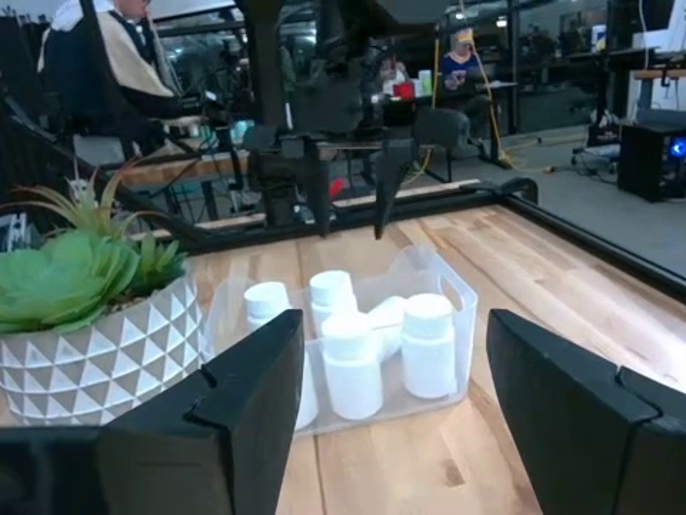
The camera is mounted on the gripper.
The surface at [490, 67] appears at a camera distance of 420.8 centimetres.
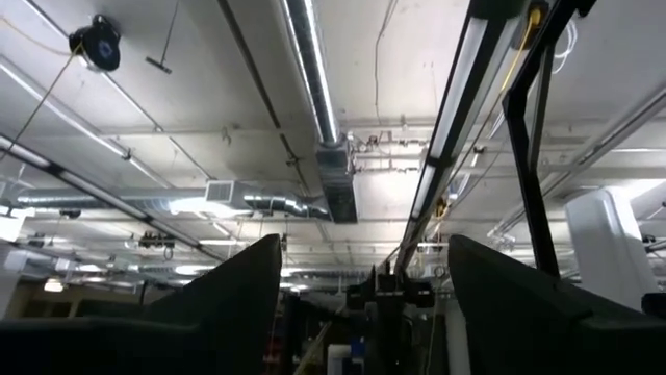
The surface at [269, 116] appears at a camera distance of 301.7 centimetres.
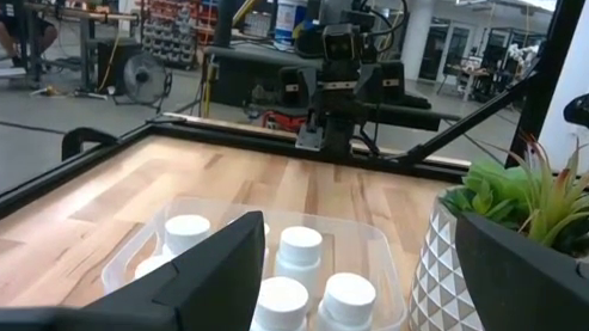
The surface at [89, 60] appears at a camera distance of 375.4 centimetres.
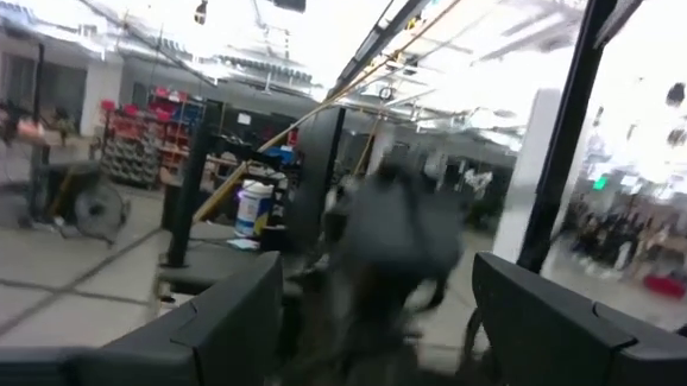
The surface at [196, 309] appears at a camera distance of 7.1 centimetres.
